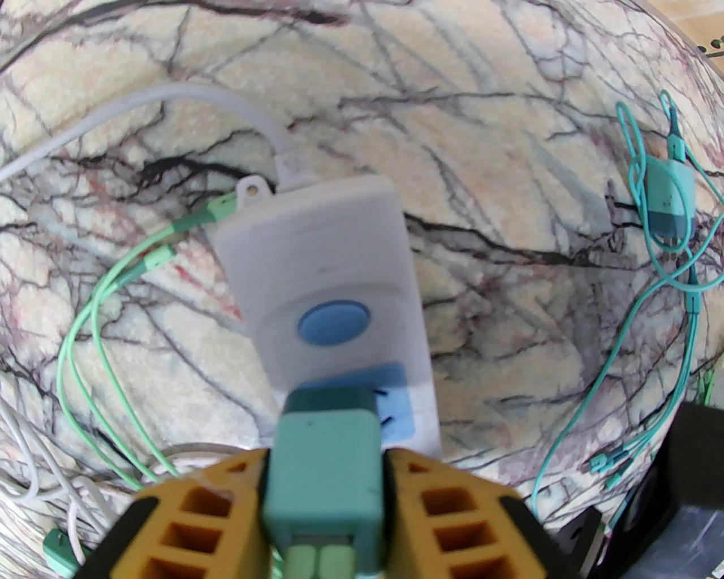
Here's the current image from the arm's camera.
**Question:** Is the teal plug seen at (322, 463) nearer the camera than the white socket strip seen at (322, 254), or is it the reverse?
**Answer:** It's the teal plug.

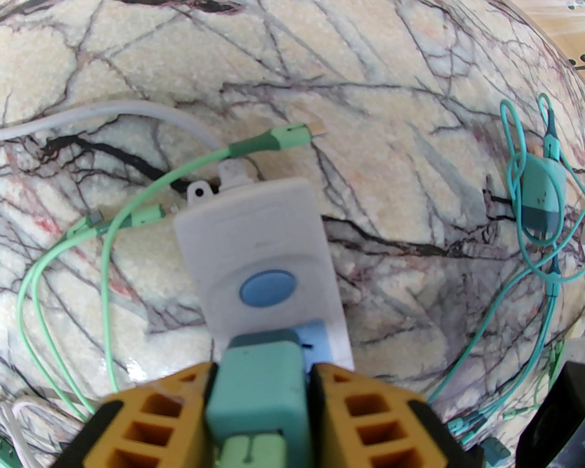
**Question:** Is the white strip seen at (256, 238) nearer the camera than the plug seen at (256, 401), or is it the reverse?
**Answer:** It's the plug.

